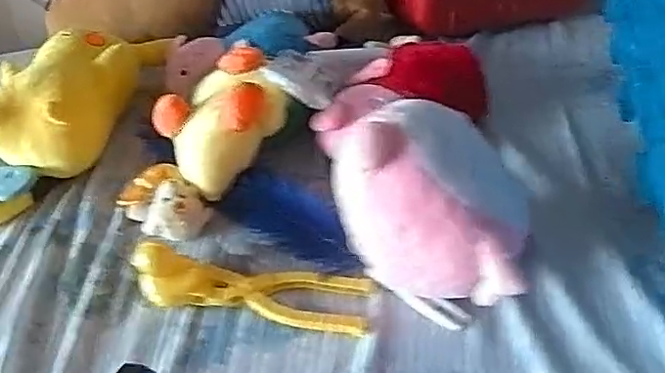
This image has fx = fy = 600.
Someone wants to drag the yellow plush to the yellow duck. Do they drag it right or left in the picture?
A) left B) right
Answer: B)
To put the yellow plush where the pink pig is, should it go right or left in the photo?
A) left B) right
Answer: B)
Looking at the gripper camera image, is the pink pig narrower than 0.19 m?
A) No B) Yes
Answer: B)
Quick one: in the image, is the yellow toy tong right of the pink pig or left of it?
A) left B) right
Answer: A)
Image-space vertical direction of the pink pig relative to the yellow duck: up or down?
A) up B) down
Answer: B)
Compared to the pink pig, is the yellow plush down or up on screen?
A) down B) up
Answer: B)
